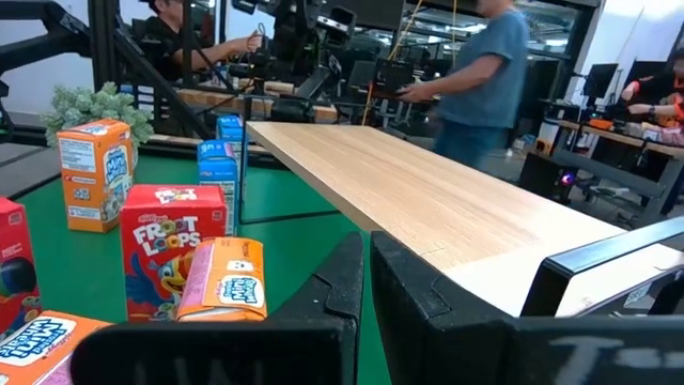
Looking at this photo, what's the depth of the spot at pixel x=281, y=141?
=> approx. 373 mm
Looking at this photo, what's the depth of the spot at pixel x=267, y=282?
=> approx. 381 mm
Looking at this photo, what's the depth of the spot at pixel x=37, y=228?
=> approx. 413 mm
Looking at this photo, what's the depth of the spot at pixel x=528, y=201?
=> approx. 302 mm
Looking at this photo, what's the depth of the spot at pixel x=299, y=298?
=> approx. 65 mm
